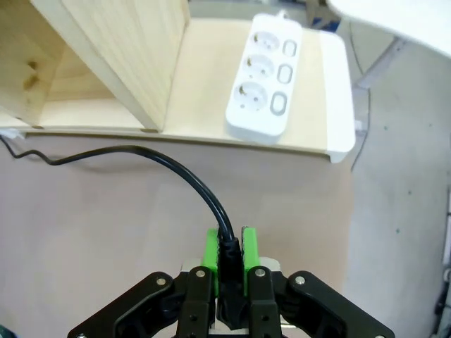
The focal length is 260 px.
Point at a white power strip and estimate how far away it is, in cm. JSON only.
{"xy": [257, 110], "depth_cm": 27.4}
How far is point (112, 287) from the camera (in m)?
0.330
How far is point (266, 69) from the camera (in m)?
0.285
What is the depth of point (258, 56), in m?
0.288
